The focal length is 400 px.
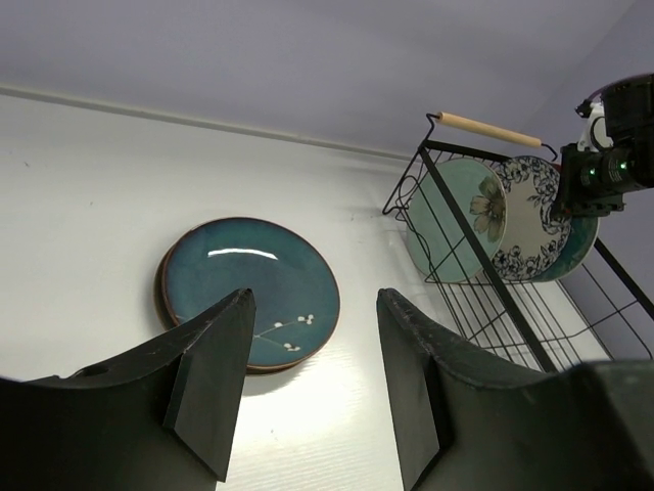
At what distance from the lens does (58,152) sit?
0.516 metres

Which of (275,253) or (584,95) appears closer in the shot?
(275,253)

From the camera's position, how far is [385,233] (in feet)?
2.267

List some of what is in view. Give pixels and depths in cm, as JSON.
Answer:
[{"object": "pale green plate", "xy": [451, 220], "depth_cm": 60.4}]

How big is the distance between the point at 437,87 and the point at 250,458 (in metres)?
0.737

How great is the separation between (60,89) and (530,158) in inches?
29.53

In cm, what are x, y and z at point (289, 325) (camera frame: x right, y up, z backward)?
(-4.7, -8.7, -46.9)

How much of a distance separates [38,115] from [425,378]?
2.176 ft

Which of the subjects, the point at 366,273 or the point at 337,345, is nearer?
the point at 337,345

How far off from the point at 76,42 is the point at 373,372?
608mm

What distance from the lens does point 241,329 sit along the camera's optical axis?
129mm

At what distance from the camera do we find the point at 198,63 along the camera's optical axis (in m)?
0.629

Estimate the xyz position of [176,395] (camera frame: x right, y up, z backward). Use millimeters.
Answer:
(-29, -27, -76)

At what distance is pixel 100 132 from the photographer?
57.0cm

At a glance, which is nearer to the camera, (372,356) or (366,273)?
(372,356)

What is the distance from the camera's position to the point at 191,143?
0.634 meters

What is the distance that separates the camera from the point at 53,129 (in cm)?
53.9

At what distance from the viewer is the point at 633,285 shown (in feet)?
2.034
